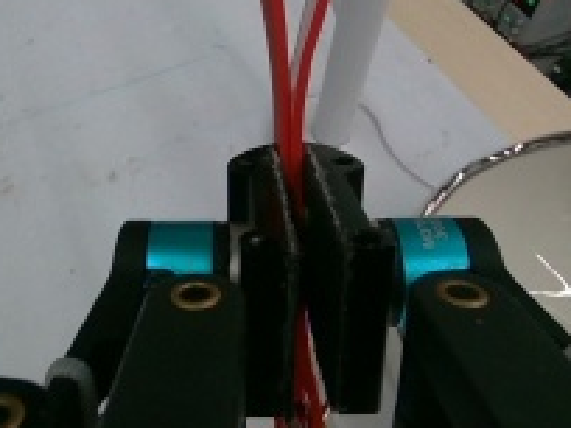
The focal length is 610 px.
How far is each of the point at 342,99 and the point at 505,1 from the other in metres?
1.198

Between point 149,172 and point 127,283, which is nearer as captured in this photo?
point 127,283

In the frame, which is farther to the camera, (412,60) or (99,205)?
(412,60)

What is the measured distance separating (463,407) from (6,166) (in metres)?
0.301

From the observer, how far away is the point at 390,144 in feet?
1.101

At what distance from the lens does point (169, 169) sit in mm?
320

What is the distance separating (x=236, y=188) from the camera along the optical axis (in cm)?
11.8

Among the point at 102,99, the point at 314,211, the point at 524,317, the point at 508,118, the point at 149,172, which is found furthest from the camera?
the point at 508,118

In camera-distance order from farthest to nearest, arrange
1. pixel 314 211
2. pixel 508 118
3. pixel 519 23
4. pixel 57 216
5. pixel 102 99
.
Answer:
pixel 519 23 > pixel 508 118 > pixel 102 99 > pixel 57 216 > pixel 314 211

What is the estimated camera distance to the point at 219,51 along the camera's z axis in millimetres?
374

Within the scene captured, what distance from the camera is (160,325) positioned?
0.065m

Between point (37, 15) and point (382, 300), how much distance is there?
36.9 centimetres

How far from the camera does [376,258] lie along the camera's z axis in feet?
0.266

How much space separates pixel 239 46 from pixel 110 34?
82 mm

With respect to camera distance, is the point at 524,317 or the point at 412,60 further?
the point at 412,60

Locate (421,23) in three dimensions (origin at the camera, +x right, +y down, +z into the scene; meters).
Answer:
(0.092, -0.131, 0.422)

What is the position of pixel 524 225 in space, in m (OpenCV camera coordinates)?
(0.092, 0.004, 0.247)

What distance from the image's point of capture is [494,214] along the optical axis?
24.1cm

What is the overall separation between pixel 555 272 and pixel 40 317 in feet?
0.721

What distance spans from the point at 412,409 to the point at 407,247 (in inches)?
0.84

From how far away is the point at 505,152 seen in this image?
9.05 inches

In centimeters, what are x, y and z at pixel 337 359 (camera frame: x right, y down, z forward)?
(0.7, 2.0, 8.5)

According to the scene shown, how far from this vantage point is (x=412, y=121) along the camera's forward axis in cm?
35.6
